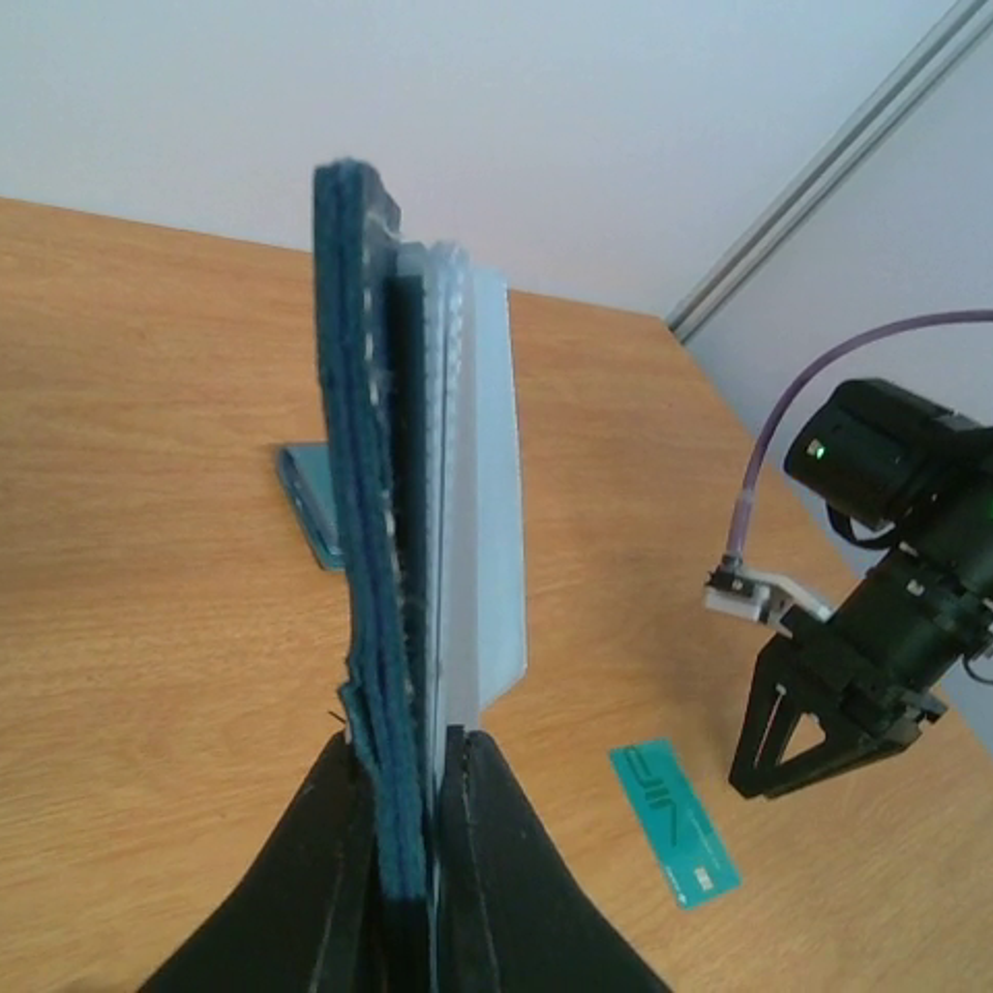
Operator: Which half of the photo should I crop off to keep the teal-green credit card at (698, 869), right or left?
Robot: left
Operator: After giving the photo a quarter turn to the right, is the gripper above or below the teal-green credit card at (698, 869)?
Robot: above
